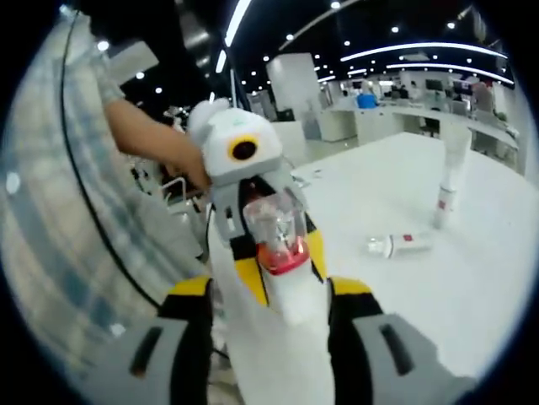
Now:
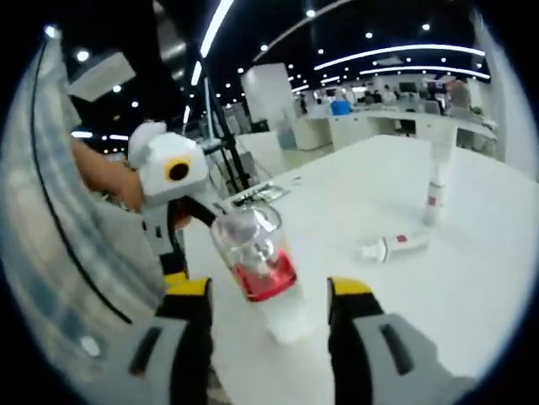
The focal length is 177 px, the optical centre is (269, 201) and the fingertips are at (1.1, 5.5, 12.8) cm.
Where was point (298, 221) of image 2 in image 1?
[315, 213]
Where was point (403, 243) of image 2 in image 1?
[409, 242]
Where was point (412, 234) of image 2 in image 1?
[418, 235]
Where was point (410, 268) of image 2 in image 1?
[412, 267]
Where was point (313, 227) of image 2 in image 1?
[328, 219]
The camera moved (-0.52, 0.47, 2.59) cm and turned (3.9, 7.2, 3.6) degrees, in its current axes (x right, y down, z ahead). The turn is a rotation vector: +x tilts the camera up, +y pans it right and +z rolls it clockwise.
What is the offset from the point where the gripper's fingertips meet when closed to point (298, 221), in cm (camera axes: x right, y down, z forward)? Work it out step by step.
Same point in image 1: (315, 213)
Lens distortion: small
Without the rotation = (315, 213) rotated by (-3.9, -7.2, -3.6) degrees = (293, 223)
Parallax in x = 293 − 298 = -5 px, too small to triangulate
Depth ≈ 36.1 cm
Right of the camera = (x − centre x) × depth / focal length = (298 − 269) × 36.1 / 177 = 5.9 cm
Down from the camera = (y − centre y) × depth / focal length = (221 − 201) × 36.1 / 177 = 4.1 cm
Offset = (right, down, depth) − fingertips = (5.9, 4.1, 36.1) − (1.1, 5.5, 12.8) = (4.8, -1.4, 23.3) cm
Between the fingers? no
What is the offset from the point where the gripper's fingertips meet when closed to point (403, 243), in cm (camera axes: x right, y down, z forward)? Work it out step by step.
Same point in image 1: (409, 242)
Lens distortion: too large to triangulate
Depth ≈ 19.1 cm
Right of the camera ≈ 18.9 cm
Down from the camera ≈ 5.9 cm
Offset = (right, down, depth) − fingertips = (18.9, 5.9, 19.1) − (1.1, 5.5, 12.8) = (17.8, 0.4, 6.3) cm
Between the fingers? no
